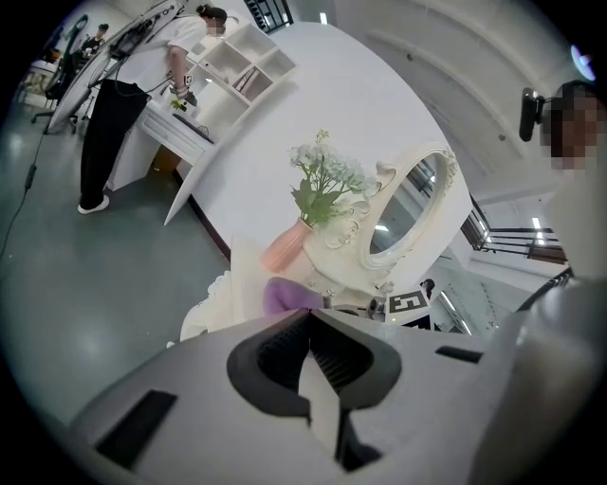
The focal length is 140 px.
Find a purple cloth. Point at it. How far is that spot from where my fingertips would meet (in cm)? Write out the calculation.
Where the fingertips would meet: pixel (315, 305), depth ≈ 11.0 cm
Purple cloth: pixel (283, 296), depth ≈ 21.9 cm
Ahead = object depth - fingertip depth = 21.9 - 11.0 = 10.9 cm
Right of the fingertips ≈ -4.4 cm
Down from the fingertips ≈ 3.7 cm
Distance = sqrt(ahead^2 + right^2 + down^2) = sqrt(10.9^2 + (-4.4)^2 + 3.7^2) = 12.3 cm
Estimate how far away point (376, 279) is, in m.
0.752
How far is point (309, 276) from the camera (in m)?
0.300
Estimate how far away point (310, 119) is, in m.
1.156
